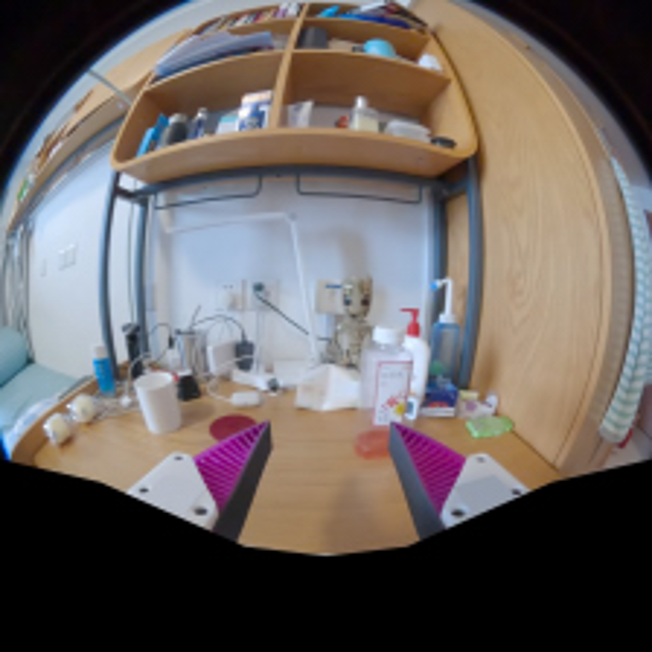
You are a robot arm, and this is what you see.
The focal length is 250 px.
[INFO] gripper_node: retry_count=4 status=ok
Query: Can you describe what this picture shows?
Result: A wide-angle view shows a gripper with two magenta-lined fingers facing a cluttered wooden desk beneath a shelf unit.
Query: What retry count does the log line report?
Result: 4 retries
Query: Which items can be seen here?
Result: There is a white cup, several bottles, a small figurine, cables, red and green flat pieces, and shelves holding assorted items.
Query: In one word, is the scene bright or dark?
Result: Bright
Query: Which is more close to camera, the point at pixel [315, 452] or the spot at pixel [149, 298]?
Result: the point at pixel [315, 452]
